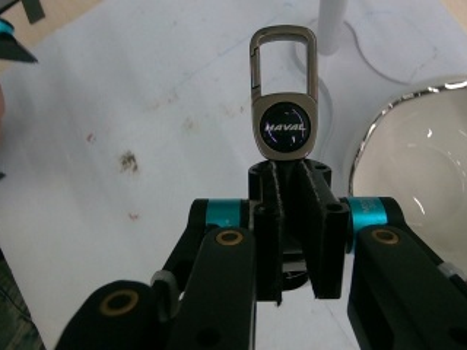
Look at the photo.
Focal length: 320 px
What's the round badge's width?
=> around 0.8 inches
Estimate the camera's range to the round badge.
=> around 4.8 inches
